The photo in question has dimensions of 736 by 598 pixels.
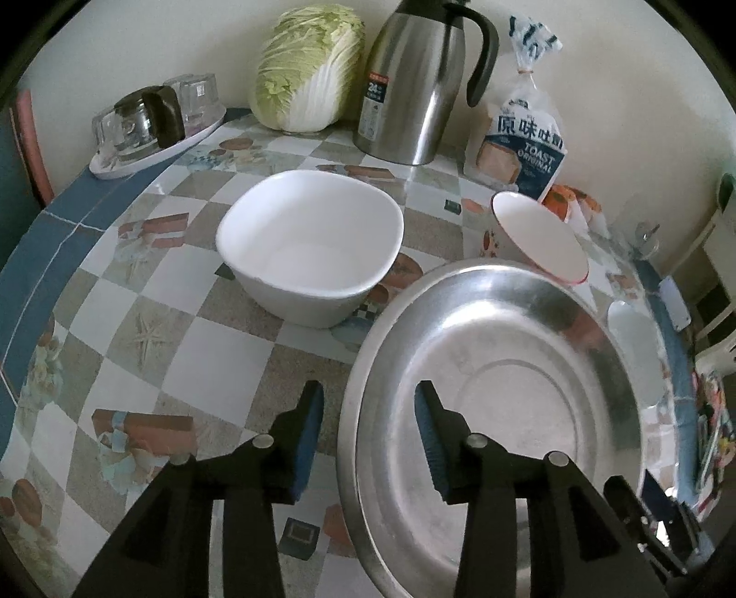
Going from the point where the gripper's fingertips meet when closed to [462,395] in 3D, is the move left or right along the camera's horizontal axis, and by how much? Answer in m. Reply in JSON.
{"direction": "right", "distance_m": 0.056}

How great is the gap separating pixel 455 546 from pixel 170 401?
193mm

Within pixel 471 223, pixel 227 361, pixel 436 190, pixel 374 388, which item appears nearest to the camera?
pixel 374 388

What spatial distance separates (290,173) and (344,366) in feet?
0.481

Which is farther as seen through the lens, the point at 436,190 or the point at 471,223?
the point at 436,190

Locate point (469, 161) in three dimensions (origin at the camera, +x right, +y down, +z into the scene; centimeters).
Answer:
(14.9, -22.3, 34.6)

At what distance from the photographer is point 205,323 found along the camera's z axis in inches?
7.16

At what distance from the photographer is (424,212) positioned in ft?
0.948

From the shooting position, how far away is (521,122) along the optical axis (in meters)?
0.258

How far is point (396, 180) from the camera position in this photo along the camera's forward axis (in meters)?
0.317

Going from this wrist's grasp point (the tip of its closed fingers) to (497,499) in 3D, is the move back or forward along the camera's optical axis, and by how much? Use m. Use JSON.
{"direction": "back", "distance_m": 0.078}

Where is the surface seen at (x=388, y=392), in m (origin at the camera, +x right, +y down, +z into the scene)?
(0.011, 0.039, 0.140)

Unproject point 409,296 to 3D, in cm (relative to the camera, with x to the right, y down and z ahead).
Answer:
(2.2, -1.0, 14.3)

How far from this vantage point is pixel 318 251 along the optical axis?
0.233 meters

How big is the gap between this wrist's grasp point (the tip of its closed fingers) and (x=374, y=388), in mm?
4

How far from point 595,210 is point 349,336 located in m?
0.504

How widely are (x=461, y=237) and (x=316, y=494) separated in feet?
0.873

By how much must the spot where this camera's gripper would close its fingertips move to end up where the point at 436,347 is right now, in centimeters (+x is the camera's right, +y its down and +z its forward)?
(4.2, -1.6, 3.3)

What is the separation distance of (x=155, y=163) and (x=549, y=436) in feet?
1.758

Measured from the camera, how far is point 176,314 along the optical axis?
0.180 m

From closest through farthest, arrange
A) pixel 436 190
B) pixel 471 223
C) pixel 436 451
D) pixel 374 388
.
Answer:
pixel 436 451 < pixel 374 388 < pixel 471 223 < pixel 436 190

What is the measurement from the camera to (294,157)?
31.3 centimetres

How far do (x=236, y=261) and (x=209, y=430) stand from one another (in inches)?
4.11

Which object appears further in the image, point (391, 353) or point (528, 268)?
point (528, 268)

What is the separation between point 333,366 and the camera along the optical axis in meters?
0.185

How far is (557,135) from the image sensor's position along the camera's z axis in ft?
0.820

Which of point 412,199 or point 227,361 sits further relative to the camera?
point 412,199
